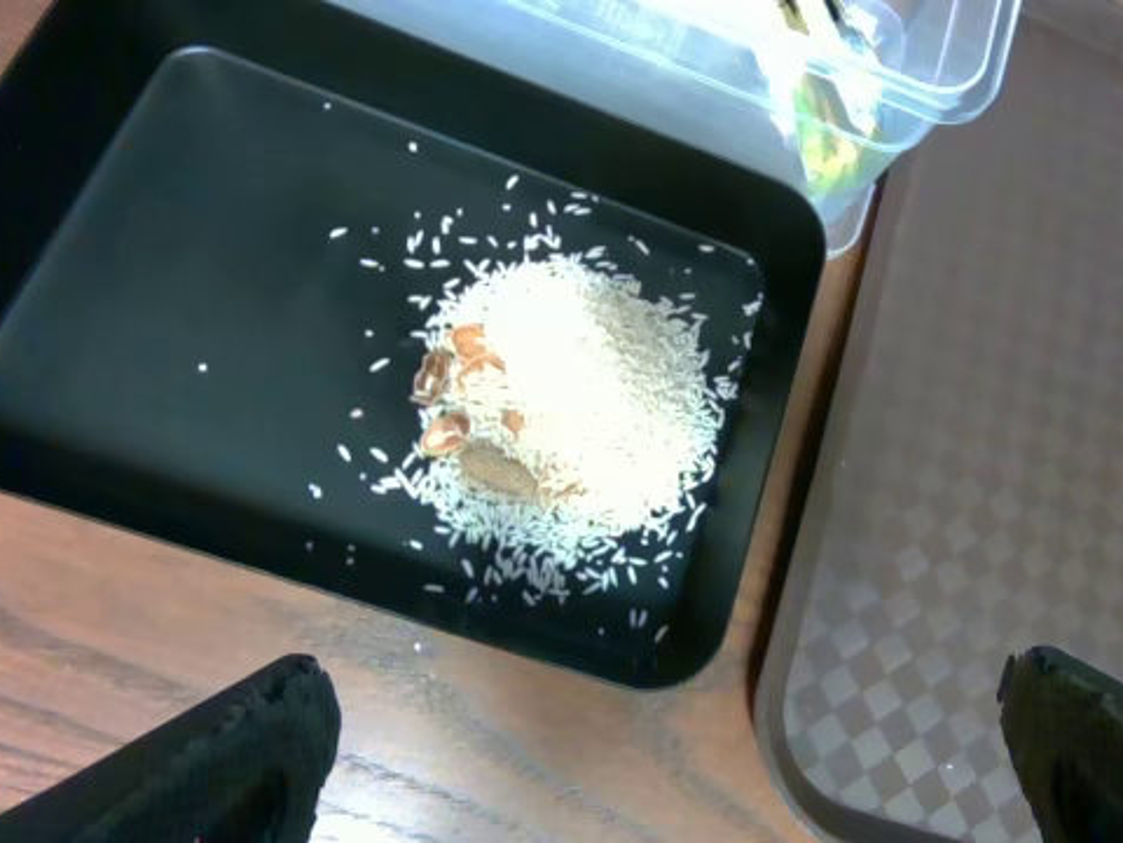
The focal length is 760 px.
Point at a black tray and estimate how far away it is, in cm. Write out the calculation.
Location: (193, 132)
Edge pixels: (271, 569), (435, 49)
Apparent size = sqrt((435 - 271)**2 + (569 - 49)**2) = 545 px
Physical size ~ 18.9 cm
Depth = focal length * physical size / apparent size = 760 * 18.9 / 545 = 26.4 cm
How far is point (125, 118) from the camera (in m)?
0.28
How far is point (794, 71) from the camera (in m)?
0.23
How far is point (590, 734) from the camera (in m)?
0.26
